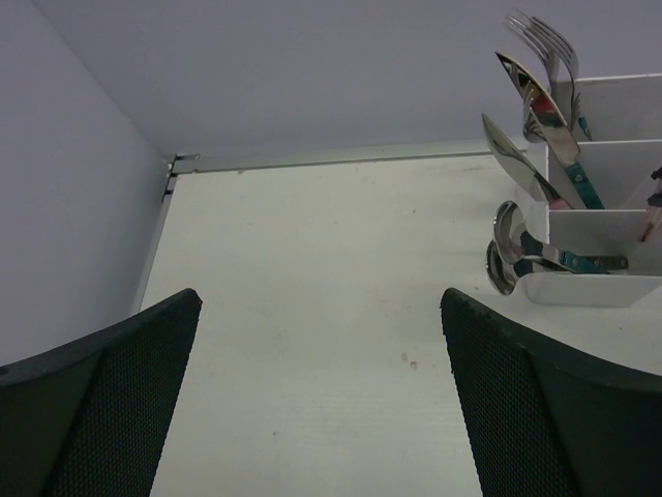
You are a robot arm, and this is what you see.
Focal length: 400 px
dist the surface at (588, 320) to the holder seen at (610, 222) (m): 0.10
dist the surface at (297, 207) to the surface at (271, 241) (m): 0.05
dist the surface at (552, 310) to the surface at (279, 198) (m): 0.32
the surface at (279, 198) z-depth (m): 0.49
